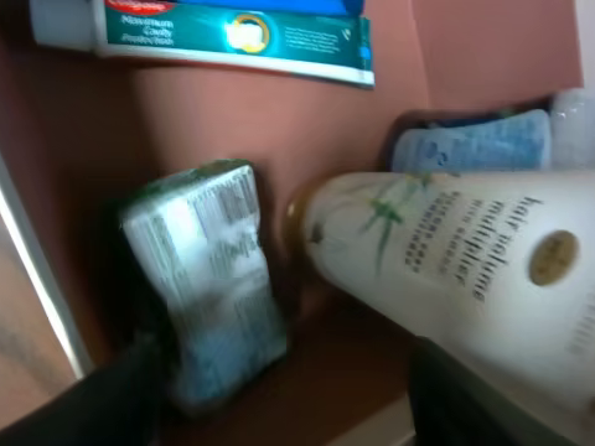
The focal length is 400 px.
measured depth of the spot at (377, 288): 0.13 m
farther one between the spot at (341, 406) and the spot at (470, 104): The spot at (470, 104)
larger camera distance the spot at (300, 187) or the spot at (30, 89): The spot at (300, 187)
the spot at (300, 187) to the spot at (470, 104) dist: 0.10 m
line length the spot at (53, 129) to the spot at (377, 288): 0.13 m
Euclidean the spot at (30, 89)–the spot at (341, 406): 0.16 m
